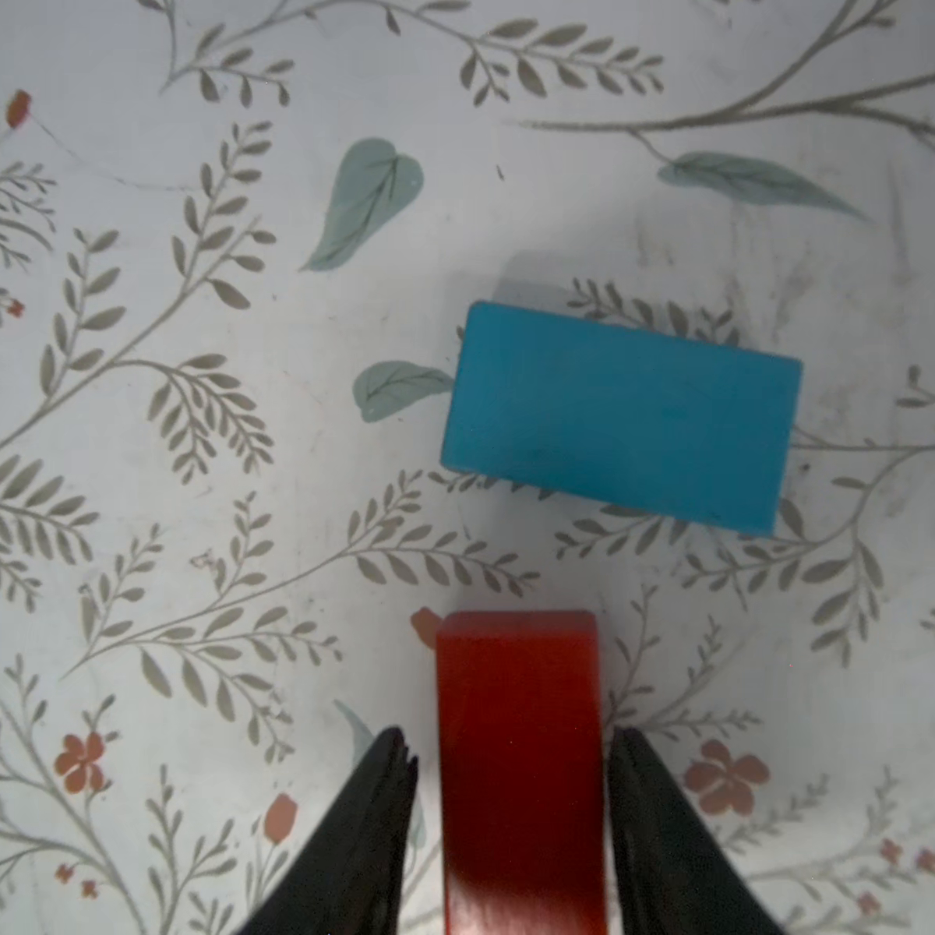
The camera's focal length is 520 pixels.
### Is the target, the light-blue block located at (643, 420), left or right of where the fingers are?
right

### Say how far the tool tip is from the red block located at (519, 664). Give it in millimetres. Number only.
18

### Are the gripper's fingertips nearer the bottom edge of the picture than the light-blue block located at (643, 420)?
yes

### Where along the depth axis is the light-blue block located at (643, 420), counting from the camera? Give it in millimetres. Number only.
92

